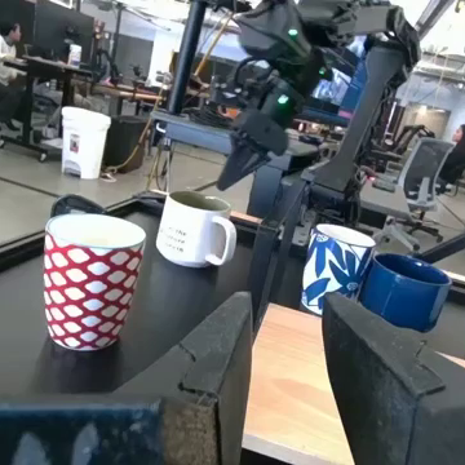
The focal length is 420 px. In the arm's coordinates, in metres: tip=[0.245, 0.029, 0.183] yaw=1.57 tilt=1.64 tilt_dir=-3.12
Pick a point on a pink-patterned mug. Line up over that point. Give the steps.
Pink-patterned mug: at (93, 256)
Spot straight below the gripper: below the image
Offset right in the image ≈ -0.121 m
Offset up in the image ≈ 0.224 m
Image right, in the arm's axes = (cos(yaw), sin(yaw)) = (cos(1.57), sin(1.57)) = (0.001, 1.000)
Image up, in the arm's axes = (-sin(yaw), cos(yaw)) = (-1.000, 0.001)
Move = offset right × image right + offset up × image up = -0.121 × (0.001, 1.000) + 0.224 × (-1.000, 0.001) = (-0.224, -0.121) m
New position = tip + move = (0.245, 0.029) + (-0.224, -0.121) = (0.021, -0.092) m
Length of the move = √((-0.224)² + (-0.121)²) = 0.255 m
Lined up before the move (within 0.02 m)? 0.255 ≥ 0.02, so no
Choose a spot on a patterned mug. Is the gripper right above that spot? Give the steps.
Patterned mug: at (340, 252)
Spot straight below the gripper: below the image
Offset right in the image ≈ 0.126 m
Offset up in the image ≈ 0.406 m
Image right, in the arm's axes = (cos(yaw), sin(yaw)) = (cos(1.57), sin(1.57)) = (0.001, 1.000)
Image up, in the arm's axes = (-sin(yaw), cos(yaw)) = (-1.000, 0.001)
Move = offset right × image right + offset up × image up = 0.126 × (0.001, 1.000) + 0.406 × (-1.000, 0.001) = (-0.406, 0.126) m
New position = tip + move = (0.245, 0.029) + (-0.406, 0.126) = (-0.161, 0.155) m
Length of the move = √((-0.406)² + 0.126²) = 0.425 m
Lined up (within 0.02 m)? 0.425 ≥ 0.02, so no
